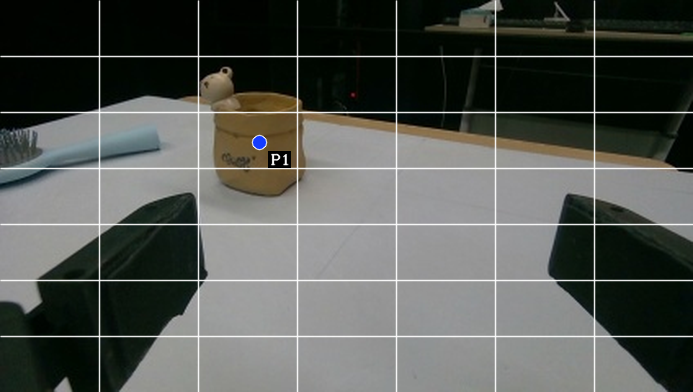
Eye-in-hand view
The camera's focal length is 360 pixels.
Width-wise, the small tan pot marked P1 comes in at 7.6 cm.
